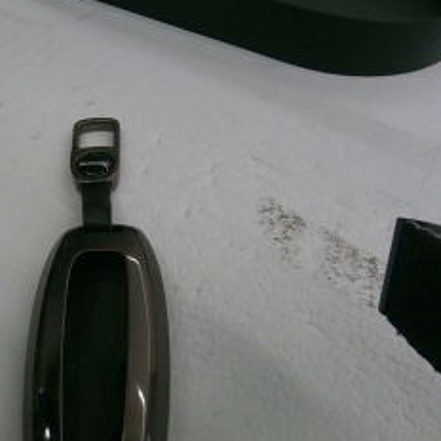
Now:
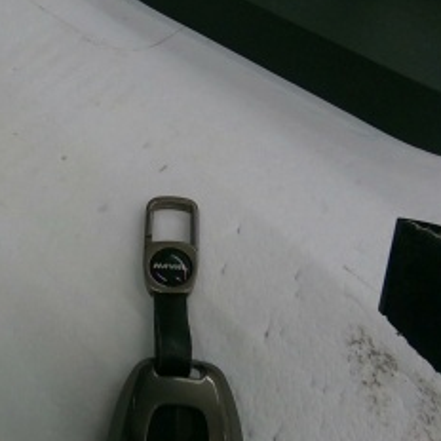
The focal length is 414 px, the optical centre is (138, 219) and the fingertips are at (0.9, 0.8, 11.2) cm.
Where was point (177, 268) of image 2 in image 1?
[101, 165]
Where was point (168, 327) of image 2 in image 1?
[92, 204]
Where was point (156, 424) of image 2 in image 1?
[78, 280]
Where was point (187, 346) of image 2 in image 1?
[109, 215]
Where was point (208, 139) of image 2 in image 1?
[129, 80]
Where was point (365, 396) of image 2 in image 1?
[278, 248]
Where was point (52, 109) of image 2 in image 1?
out of view
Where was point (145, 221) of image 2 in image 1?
[73, 138]
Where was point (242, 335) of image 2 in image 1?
[164, 215]
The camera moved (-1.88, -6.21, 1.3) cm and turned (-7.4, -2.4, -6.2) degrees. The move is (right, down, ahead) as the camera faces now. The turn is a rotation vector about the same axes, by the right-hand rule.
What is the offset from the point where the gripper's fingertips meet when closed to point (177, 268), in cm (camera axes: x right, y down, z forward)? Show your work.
Match in image 1: (101, 165)
Lens distortion: small
Corrected for the turn = (101, 165) rotated by (7.4, 2.4, 6.2) degrees = (127, 107)
Parallax in y = 107 - 268 = -161 px
Pixels from centre = 107 - 219 = -112 px
Depth = (focal length * move down - pixels from centre * move ahead) / parallax = (414 * (-6.21) - (-112) * 1.3) / (-161) = (-2570.94 - (-145.6)) / (-161) = -2425.34 / (-161) = 15.1 cm
Right of the camera = (x - centre x) * depth / focal length = (177 - 138) * 15.1 / 414 = 1.4 cm
Down from the camera = (y - centre y) * depth / focal length = (268 - 219) * 15.1 / 414 = 1.8 cm
Offset = (right, down, depth) - fingertips = (1.4, 1.8, 15.1) - (0.9, 0.8, 11.2) = (0.5, 1.0, 3.9) cm
Would closing now pinch that exact spot? no
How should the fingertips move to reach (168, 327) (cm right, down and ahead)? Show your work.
Match in image 1: (92, 204)
Lens distortion: small
Corrected for the turn = (92, 204) rotated by (7.4, 2.4, 6.2) degrees = (114, 146)
Parallax in y = 146 - 327 = -181 px
Pixels from centre = 146 - 219 = -73 px
Depth = (focal length * move down - pixels from centre * move ahead) / parallax = (414 * (-6.21) - (-73) * 1.3) / (-181) = (-2570.94 - (-94.9)) / (-181) = -2476.04 / (-181) = 13.7 cm
Right of the camera = (x - centre x) * depth / focal length = (168 - 138) * 13.7 / 414 = 1.0 cm
Down from the camera = (y - centre y) * depth / focal length = (327 - 219) * 13.7 / 414 = 3.6 cm
Offset = (right, down, depth) - fingertips = (1.0, 3.6, 13.7) - (0.9, 0.8, 11.2) = (0.1, 2.8, 2.5) cm
Would closing now pinch that exact spot? no
